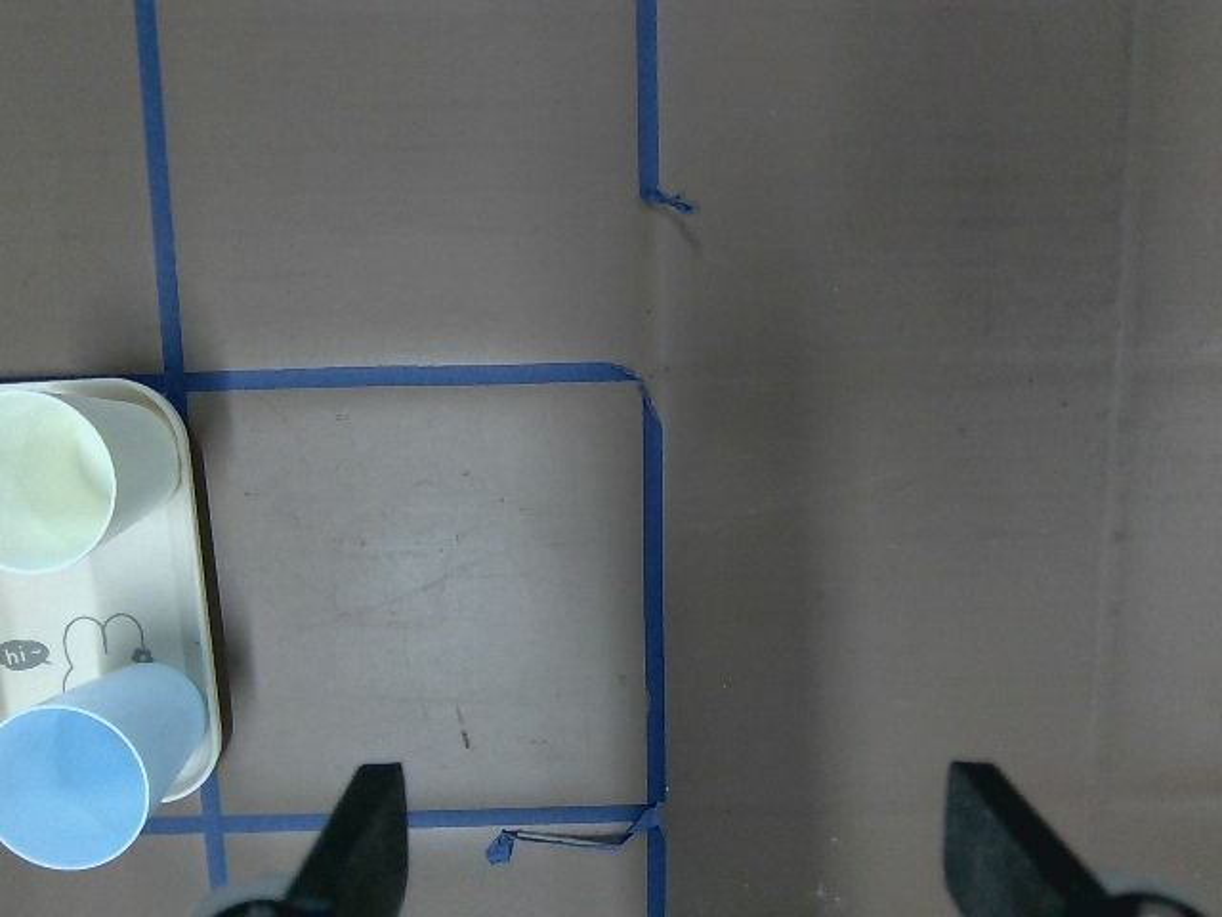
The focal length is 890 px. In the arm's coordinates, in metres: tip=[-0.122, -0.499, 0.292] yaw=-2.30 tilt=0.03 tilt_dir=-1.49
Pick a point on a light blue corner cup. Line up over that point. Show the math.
Light blue corner cup: pixel (90, 759)
Where the gripper would land: (630, 521)
Gap right in the picture ≈ -0.276 m
Gap up in the picture ≈ -0.114 m
Picture right, in the arm's axes = (cos(yaw), sin(yaw)) = (cos(-2.30), sin(-2.30)) = (-0.666, -0.746)
Picture up, in the arm's axes = (-sin(yaw), cos(yaw)) = (0.746, -0.666)
Move = gap right × picture right + gap up × picture up = -0.276 × (-0.666, -0.746) + (-0.114) × (0.746, -0.666) = (0.099, 0.282) m
Goal = tip + move = (-0.122, -0.499) + (0.099, 0.282) = (-0.023, -0.217) m
Distance to move = √(0.099² + 0.282²) = 0.299 m
Lined up before moving (within 0.02 m)? 0.299 ≥ 0.02, so no
